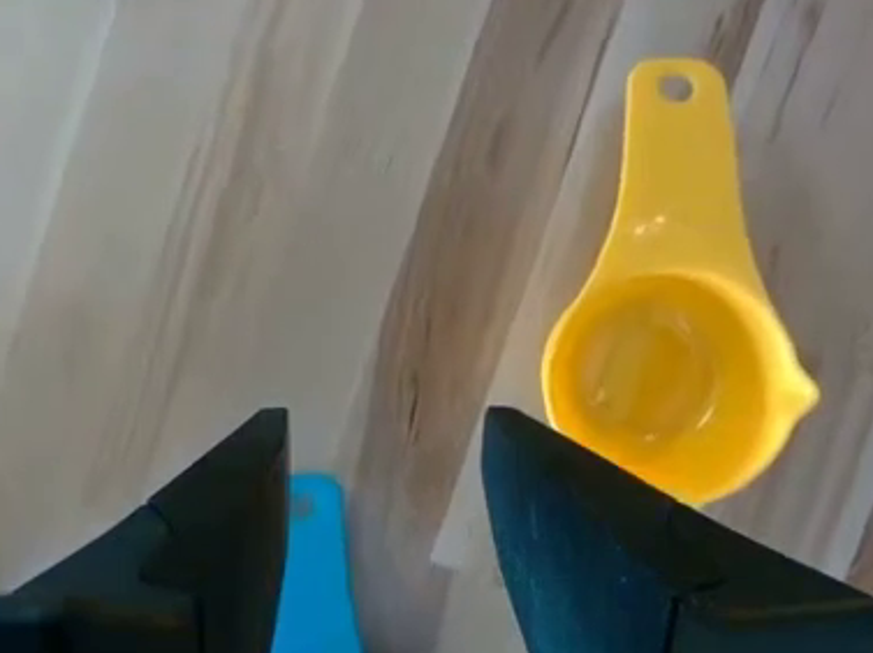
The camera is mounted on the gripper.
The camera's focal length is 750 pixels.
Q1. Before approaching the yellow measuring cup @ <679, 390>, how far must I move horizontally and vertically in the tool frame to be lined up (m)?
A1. 0.110 meters right; 0.056 meters down

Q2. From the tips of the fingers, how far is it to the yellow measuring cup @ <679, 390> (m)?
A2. around 0.182 meters

